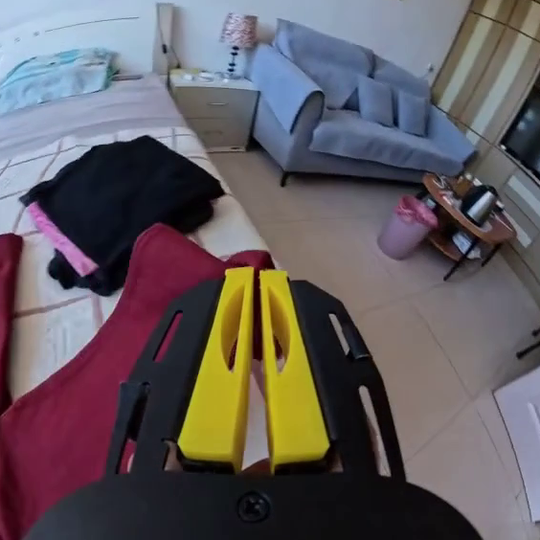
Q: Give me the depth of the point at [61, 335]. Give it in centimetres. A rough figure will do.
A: 29 centimetres
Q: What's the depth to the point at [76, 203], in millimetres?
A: 405 millimetres
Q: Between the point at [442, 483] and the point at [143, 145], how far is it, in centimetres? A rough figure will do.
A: 155 centimetres
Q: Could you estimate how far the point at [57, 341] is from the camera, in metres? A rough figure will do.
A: 0.28 metres
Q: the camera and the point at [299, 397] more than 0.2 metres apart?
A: no
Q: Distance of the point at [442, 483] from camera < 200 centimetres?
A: yes
